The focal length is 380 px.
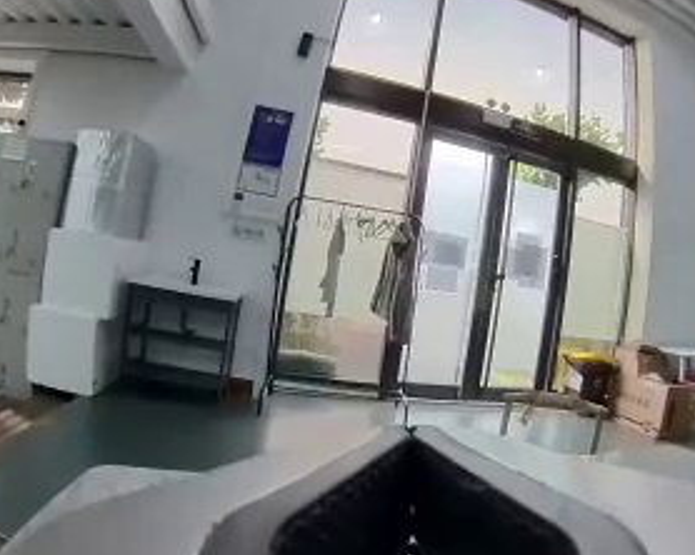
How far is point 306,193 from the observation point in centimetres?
286.4

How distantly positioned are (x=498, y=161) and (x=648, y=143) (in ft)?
6.01

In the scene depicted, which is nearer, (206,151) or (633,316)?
(206,151)

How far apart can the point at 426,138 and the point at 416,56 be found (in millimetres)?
782

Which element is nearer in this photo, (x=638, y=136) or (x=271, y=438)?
(x=271, y=438)

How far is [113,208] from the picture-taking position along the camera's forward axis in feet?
7.14

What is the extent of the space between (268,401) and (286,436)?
0.52 meters

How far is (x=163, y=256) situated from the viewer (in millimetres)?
2553

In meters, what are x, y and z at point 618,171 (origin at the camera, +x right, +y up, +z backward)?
(2.781, 1.076, -3.185)

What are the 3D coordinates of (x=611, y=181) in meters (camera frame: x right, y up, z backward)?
(2.689, 0.966, -3.212)

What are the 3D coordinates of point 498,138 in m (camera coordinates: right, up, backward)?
(1.323, 1.232, -3.019)

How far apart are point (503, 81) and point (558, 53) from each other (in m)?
0.86

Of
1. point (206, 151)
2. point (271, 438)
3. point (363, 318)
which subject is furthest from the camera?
point (363, 318)

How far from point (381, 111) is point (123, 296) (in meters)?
2.32

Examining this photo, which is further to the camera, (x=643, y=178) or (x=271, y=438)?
(x=643, y=178)

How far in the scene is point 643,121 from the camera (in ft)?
10.15

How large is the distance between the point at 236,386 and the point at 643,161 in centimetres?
436.8

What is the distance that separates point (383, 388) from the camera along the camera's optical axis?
302.1 cm

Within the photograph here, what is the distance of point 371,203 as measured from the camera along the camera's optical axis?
9.671 feet

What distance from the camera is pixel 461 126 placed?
2.98 meters

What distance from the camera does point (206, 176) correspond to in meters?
2.57

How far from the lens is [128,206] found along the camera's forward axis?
2.29 metres

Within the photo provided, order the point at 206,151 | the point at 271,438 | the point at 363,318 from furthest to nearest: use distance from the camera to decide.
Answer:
1. the point at 363,318
2. the point at 206,151
3. the point at 271,438
